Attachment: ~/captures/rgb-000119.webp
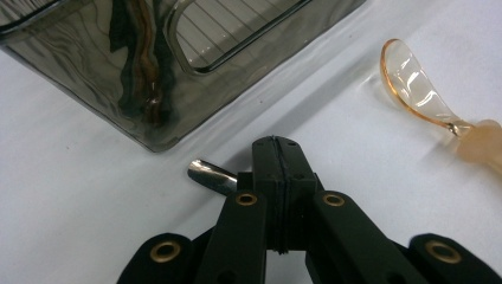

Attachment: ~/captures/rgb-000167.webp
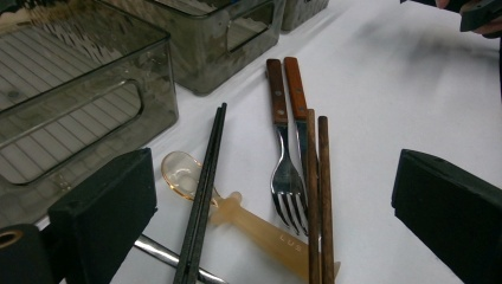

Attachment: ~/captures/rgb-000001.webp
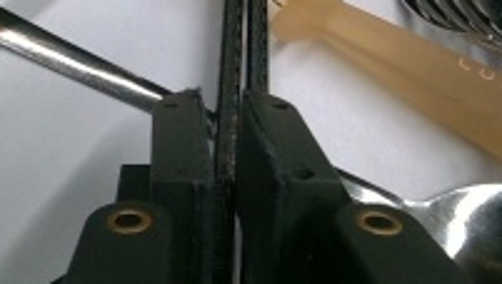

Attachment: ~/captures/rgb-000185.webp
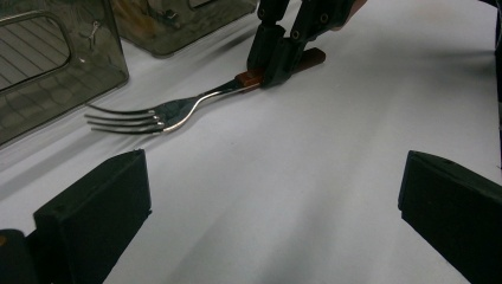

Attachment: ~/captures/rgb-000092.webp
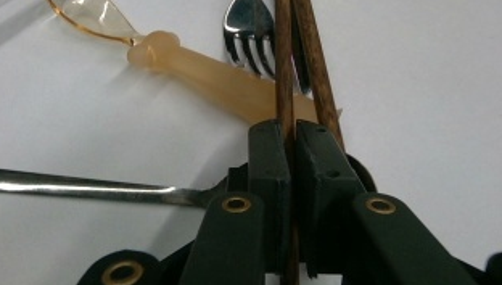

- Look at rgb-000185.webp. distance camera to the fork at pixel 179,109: 179 mm
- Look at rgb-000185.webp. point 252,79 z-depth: 200 mm
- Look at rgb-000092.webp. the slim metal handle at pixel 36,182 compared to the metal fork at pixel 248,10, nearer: the slim metal handle
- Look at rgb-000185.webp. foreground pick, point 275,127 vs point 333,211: point 333,211
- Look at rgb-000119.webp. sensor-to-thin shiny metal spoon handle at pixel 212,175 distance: 117 mm
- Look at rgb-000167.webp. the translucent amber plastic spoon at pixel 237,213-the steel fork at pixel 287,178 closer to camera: the translucent amber plastic spoon
